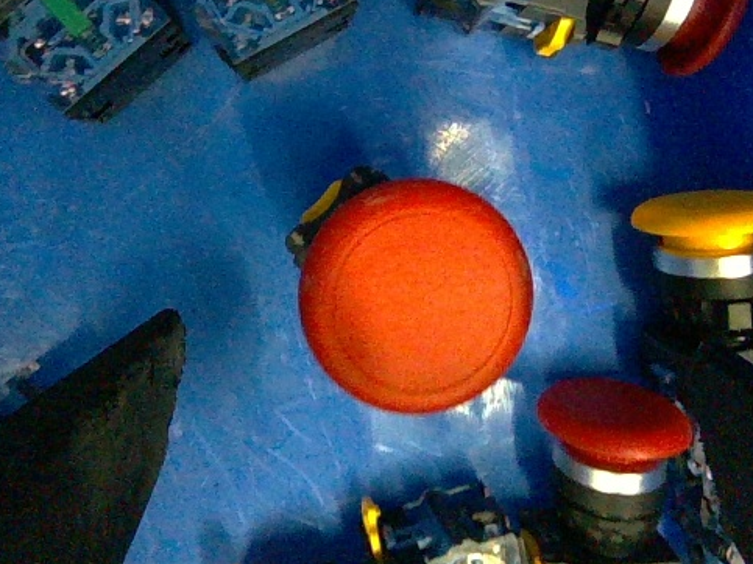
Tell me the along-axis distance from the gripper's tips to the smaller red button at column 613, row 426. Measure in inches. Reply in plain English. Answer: Ignoring sideways offset, the smaller red button at column 613, row 426 is ahead of the fingertips along the gripper's pointing direction by 1.1 inches.
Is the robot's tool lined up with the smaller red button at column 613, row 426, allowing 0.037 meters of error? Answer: nope
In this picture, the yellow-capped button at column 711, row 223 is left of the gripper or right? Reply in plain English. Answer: For alignment with the yellow-capped button at column 711, row 223, the direction of travel is right.
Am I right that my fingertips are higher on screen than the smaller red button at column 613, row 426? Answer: Yep.
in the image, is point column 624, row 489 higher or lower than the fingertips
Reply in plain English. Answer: Point column 624, row 489 is lower in the image.
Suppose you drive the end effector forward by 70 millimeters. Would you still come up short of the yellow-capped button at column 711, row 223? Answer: nope
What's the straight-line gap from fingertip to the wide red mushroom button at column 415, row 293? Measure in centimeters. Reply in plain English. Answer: The gap between the jaw tips and the wide red mushroom button at column 415, row 293 is about 0.9 centimeters.
